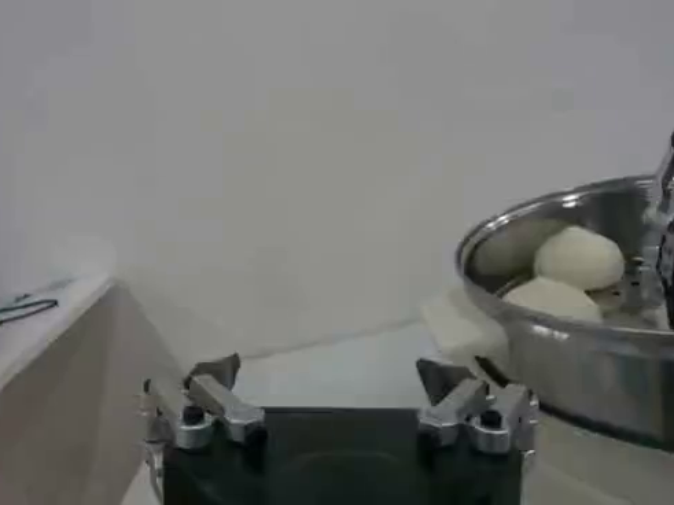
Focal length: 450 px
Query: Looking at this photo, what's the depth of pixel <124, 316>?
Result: 0.769 m
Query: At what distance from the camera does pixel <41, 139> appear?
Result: 0.681 m
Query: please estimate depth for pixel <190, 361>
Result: 0.791 m
